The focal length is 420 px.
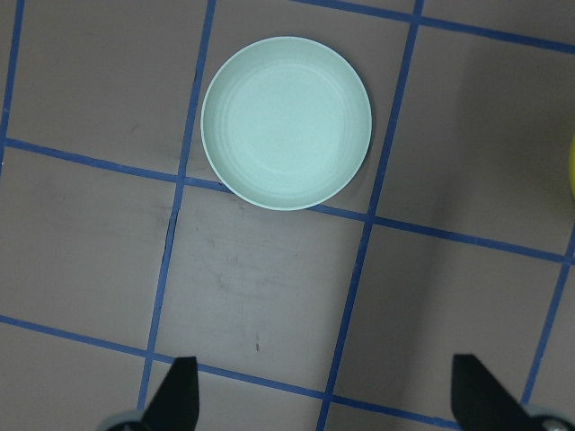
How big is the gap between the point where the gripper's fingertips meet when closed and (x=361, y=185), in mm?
371

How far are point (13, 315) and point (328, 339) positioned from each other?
426 millimetres

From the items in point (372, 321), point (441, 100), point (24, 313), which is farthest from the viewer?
point (24, 313)

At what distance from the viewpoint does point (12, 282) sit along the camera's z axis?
55.9 cm

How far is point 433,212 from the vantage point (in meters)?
0.507

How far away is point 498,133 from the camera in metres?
0.492

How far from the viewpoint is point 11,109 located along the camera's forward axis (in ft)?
1.752

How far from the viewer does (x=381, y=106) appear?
49.8 cm

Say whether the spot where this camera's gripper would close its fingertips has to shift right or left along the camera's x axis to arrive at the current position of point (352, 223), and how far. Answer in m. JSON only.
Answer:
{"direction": "right", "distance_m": 0.065}

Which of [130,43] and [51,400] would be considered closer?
[130,43]

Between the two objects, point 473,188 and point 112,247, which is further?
point 112,247

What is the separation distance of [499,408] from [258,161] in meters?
0.428

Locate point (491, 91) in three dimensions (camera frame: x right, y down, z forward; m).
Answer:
(0.236, -0.148, 0.487)

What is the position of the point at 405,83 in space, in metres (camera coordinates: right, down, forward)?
(0.137, -0.158, 0.493)

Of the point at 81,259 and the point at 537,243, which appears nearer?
the point at 537,243

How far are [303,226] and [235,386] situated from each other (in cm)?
23.2

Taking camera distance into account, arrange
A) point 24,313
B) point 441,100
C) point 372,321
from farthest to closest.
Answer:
point 24,313
point 372,321
point 441,100

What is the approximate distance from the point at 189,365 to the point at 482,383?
0.303ft

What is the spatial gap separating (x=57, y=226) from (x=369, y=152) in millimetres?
413

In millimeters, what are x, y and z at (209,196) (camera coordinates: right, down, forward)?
(-101, -27, 526)

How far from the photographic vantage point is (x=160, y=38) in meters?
0.509

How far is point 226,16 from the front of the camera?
500mm

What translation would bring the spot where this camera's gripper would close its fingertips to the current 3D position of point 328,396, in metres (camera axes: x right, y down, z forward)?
(0.038, 0.176, 0.382)

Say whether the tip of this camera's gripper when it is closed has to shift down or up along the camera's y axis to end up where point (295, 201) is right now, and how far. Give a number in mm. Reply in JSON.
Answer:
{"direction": "up", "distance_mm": 76}

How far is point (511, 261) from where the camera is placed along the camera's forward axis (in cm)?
50.6

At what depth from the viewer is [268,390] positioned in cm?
54.7

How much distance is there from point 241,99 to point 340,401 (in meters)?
0.405
